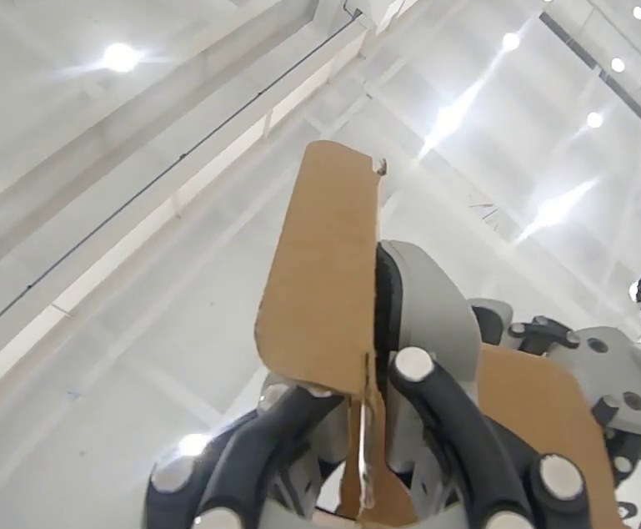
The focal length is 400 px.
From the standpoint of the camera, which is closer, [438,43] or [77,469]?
[77,469]

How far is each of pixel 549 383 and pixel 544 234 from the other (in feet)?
15.764

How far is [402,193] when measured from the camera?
4359mm

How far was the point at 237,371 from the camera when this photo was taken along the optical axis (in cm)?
387.3

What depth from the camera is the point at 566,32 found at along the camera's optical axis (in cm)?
518.1

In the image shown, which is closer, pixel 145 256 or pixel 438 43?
pixel 145 256

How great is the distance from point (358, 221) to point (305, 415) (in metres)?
0.052

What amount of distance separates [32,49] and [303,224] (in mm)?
4852

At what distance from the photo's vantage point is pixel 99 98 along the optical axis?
12.551 ft

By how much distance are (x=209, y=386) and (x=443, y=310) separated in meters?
4.027

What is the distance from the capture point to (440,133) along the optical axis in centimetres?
459.9

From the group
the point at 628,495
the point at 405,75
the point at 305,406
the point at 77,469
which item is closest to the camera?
the point at 305,406

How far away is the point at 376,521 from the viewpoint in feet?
0.357

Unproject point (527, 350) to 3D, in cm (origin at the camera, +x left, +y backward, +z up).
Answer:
(-13.8, -24.9, -5.5)

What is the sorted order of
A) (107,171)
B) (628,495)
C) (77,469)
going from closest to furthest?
(628,495) → (77,469) → (107,171)

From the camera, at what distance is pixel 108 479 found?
138.48 inches

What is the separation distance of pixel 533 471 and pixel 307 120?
486.8 centimetres

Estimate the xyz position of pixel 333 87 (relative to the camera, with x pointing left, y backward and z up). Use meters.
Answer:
(-0.207, -4.751, 2.129)

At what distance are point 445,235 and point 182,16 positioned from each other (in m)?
3.596

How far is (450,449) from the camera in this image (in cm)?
7.1

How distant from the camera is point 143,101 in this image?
13.058 ft

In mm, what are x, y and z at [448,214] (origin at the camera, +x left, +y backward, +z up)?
(-1470, -4290, 569)
